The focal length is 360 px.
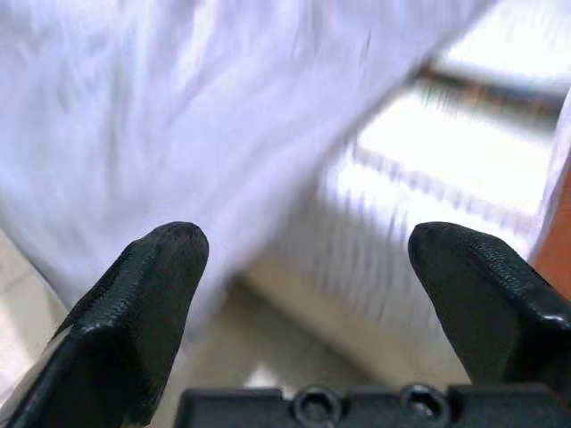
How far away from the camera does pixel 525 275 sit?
0.067 metres

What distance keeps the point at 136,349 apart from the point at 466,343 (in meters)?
0.067

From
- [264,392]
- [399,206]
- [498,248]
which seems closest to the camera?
[264,392]

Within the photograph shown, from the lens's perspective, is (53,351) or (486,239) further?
(486,239)

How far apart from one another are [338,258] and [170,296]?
0.398 m

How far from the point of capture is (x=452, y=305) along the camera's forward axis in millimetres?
83

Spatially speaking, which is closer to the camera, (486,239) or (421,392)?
(421,392)

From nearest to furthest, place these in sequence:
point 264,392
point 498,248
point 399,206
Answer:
point 264,392
point 498,248
point 399,206

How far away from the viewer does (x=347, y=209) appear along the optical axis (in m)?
0.409

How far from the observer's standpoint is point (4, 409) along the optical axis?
52mm

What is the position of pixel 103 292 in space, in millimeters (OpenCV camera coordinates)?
(-33, 15, 65)

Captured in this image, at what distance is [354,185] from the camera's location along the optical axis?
41.0 centimetres

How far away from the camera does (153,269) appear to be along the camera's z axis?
0.232 feet

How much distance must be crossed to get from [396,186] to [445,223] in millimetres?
323

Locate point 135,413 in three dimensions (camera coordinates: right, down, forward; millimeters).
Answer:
(-28, 38, 67)

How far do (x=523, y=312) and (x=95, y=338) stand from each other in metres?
0.071

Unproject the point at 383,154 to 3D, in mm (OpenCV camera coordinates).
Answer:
(115, -66, 426)

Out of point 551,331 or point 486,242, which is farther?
point 486,242

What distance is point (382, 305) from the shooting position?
46.9 centimetres

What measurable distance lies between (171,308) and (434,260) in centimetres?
6.5

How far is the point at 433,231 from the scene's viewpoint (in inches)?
3.68

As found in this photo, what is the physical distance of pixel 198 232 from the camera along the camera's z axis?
10.2cm
